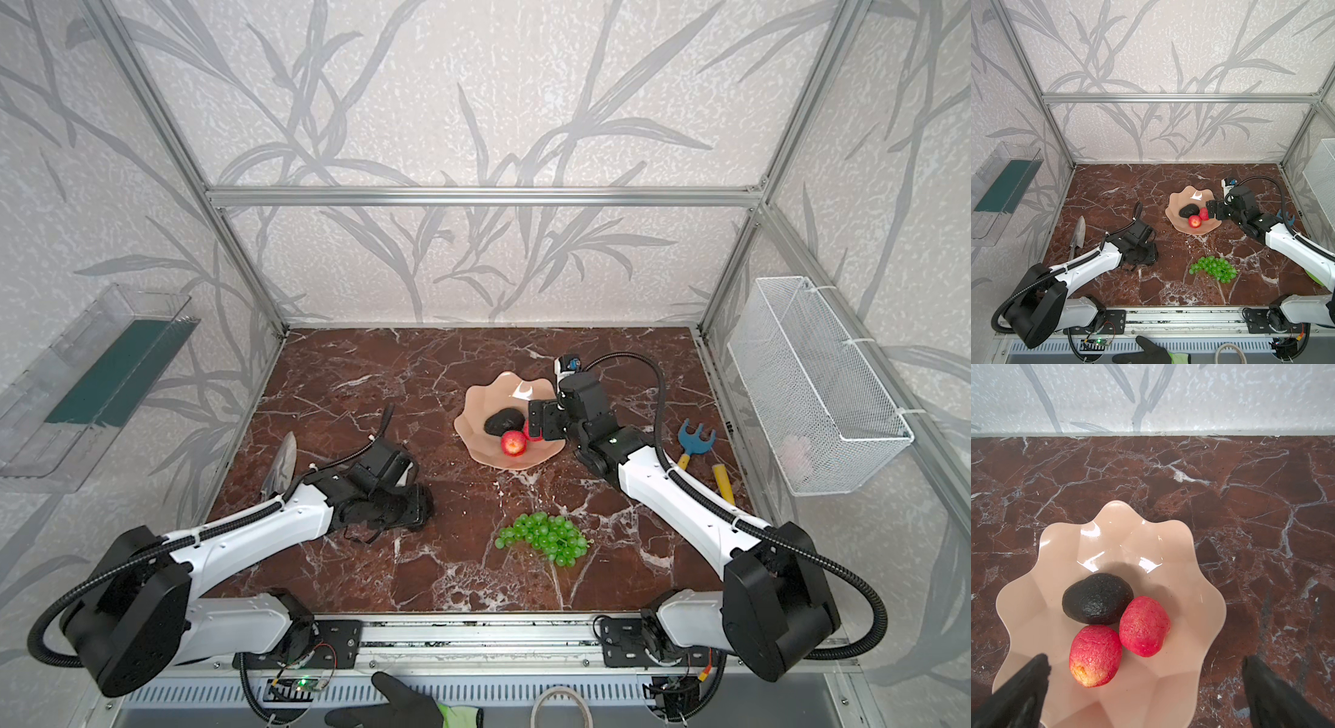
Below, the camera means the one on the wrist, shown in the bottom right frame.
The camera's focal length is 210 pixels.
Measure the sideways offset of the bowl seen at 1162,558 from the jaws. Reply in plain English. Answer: Should be 1.2 in right.
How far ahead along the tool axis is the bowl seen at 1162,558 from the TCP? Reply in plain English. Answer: Around 6.9 in to go.
